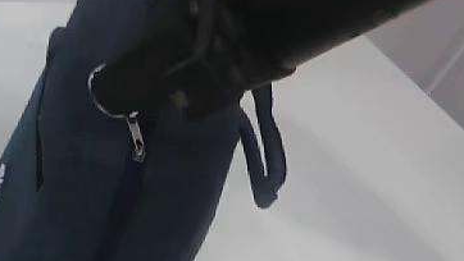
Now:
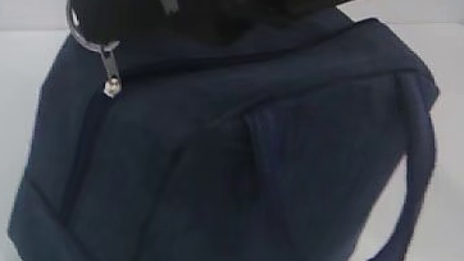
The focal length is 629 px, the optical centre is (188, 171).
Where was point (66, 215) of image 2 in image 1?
moved
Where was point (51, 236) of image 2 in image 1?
moved
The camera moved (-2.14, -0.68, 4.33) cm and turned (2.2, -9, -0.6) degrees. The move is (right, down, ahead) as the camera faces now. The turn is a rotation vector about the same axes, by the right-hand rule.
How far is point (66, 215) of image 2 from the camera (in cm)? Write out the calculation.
Match in image 1: it moved, so can't triangulate
Depth ≈ 31.5 cm
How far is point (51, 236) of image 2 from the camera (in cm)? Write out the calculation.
Match in image 1: it moved, so can't triangulate
Depth ≈ 33.0 cm
